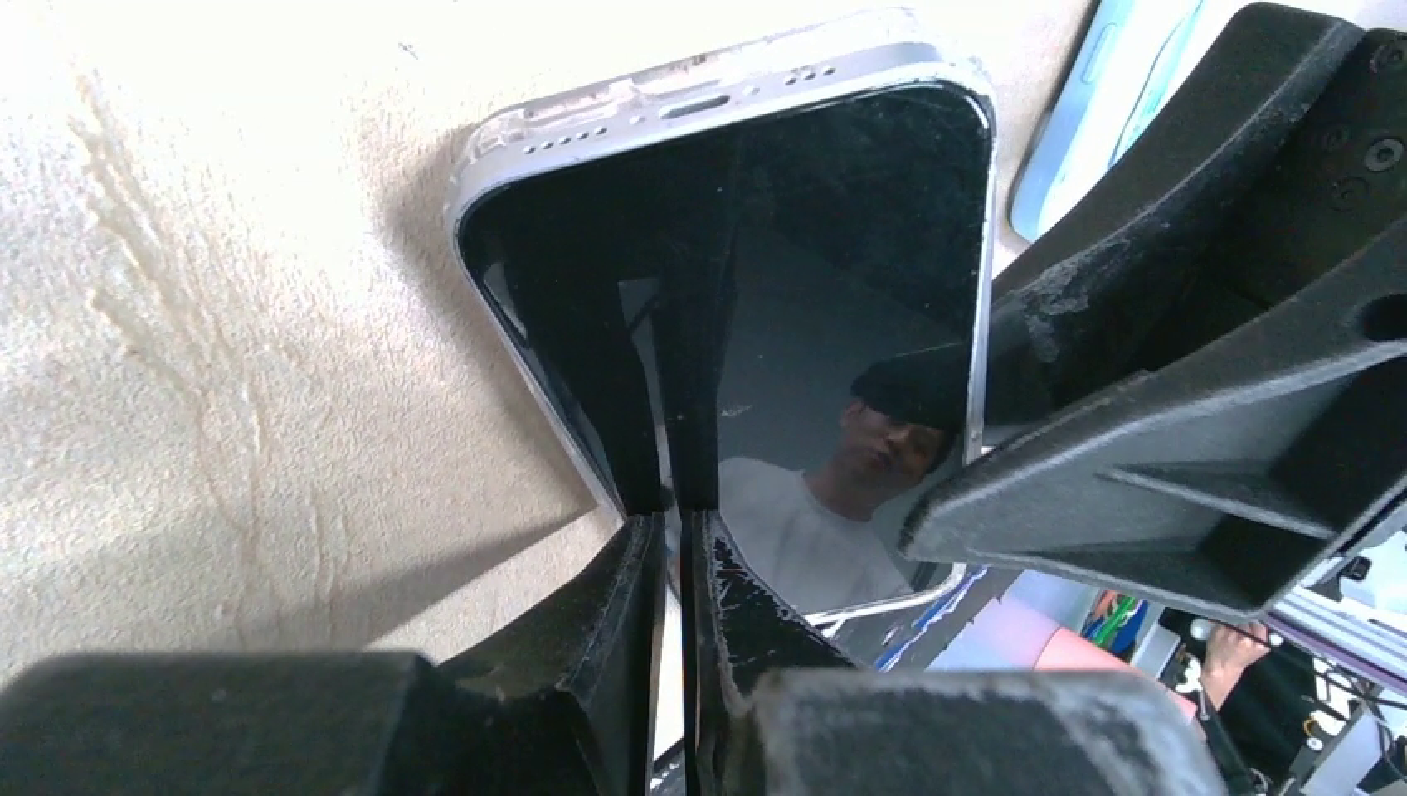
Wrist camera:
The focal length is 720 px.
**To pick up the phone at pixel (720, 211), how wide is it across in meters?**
0.072 m

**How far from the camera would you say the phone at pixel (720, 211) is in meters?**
0.093 m

